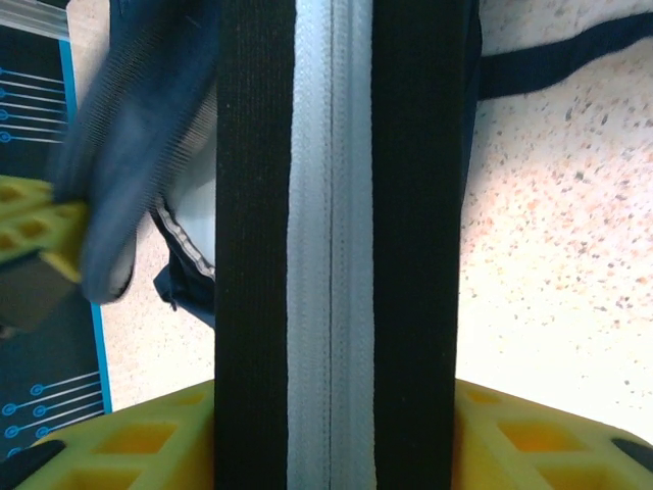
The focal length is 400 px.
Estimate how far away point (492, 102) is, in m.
0.23
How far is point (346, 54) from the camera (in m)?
0.06
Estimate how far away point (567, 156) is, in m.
0.20
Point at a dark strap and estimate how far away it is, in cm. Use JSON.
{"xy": [257, 28], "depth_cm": 6.3}
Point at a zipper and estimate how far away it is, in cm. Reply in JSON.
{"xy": [330, 206], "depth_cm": 6.2}
